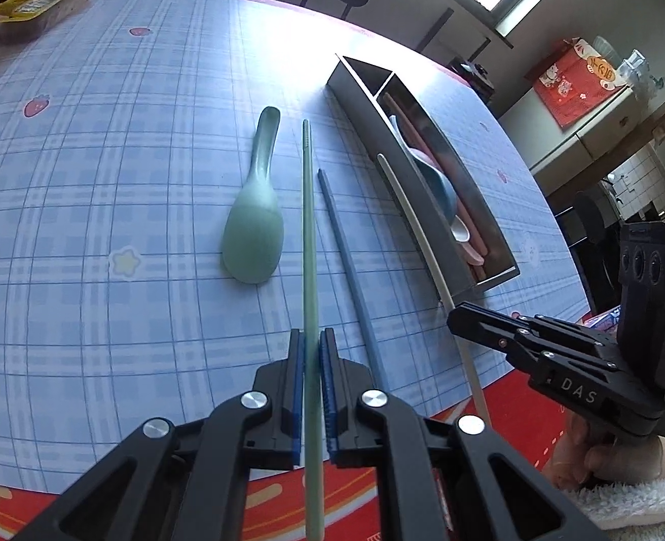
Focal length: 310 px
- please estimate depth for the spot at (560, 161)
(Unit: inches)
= 56.7
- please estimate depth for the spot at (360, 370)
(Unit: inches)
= 3.7
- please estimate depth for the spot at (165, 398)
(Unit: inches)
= 5.1
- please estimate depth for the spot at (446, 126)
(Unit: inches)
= 16.8
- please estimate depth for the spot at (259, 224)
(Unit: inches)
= 6.9
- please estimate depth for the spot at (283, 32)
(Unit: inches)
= 13.4
